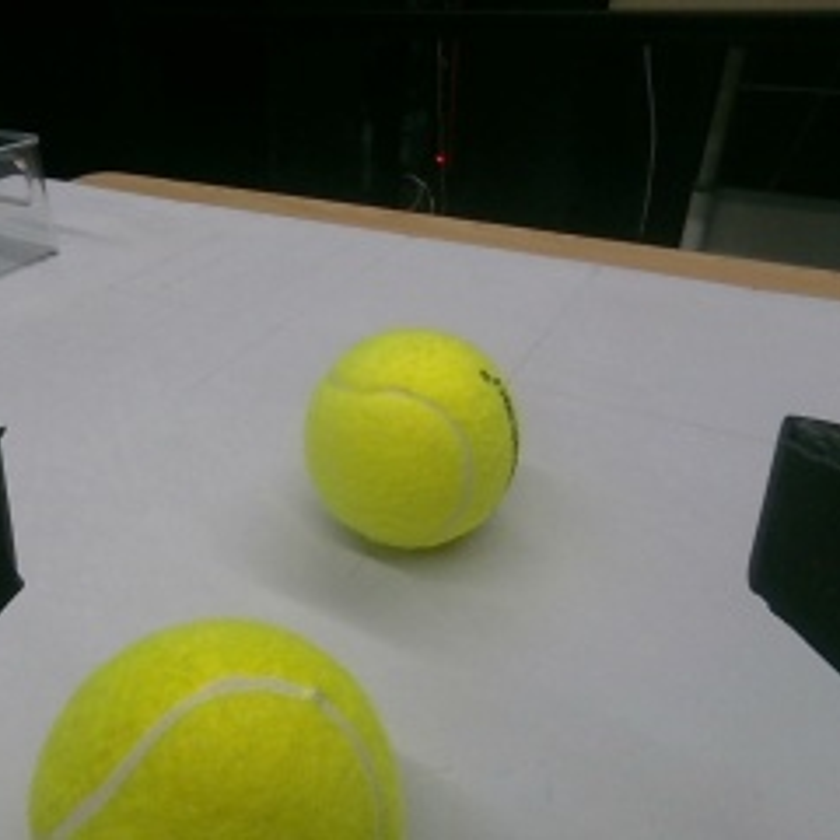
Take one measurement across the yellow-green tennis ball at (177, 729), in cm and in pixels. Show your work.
True span: about 5.6 cm
Edges: (54, 729), (383, 729)
Span in the image = 383 - 54 = 329 px
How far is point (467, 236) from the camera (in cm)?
51.6
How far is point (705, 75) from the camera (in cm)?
138.3
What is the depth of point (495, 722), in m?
0.19
